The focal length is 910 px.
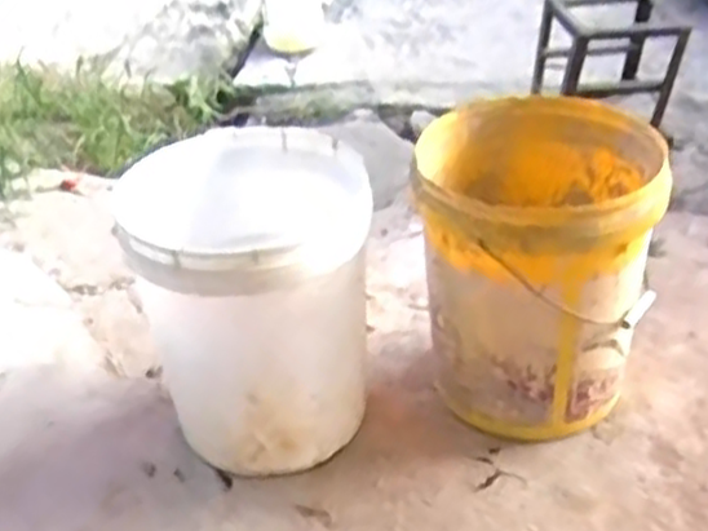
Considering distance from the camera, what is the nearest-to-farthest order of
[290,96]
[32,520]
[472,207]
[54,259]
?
[472,207] < [32,520] < [54,259] < [290,96]

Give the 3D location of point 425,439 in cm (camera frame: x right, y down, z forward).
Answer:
(10.1, 24.6, 127.6)

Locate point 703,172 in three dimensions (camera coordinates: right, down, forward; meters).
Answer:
(0.826, -0.219, 2.160)

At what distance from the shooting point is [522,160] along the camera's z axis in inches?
51.65

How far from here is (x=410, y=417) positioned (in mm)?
1286

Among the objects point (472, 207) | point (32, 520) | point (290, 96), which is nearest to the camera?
point (472, 207)

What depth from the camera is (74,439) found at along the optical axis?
130.8 centimetres

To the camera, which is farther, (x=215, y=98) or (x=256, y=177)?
(x=215, y=98)

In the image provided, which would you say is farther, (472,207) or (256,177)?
(256,177)

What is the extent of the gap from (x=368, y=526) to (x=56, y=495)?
1.416ft

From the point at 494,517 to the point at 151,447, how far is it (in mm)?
484

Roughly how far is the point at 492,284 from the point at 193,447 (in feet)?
1.545

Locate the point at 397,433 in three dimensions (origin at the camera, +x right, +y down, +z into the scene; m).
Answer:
(0.061, 0.236, 1.273)

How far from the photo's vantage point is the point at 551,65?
2510 mm

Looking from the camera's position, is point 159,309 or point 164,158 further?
point 164,158

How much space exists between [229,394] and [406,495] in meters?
0.268

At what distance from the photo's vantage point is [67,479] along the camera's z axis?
124.7 centimetres

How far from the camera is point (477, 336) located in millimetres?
1165

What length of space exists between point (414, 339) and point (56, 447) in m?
0.567

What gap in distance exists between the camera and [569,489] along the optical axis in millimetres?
1161

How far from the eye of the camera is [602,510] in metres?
1.130

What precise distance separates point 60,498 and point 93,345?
0.323 meters

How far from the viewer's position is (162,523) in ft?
3.797
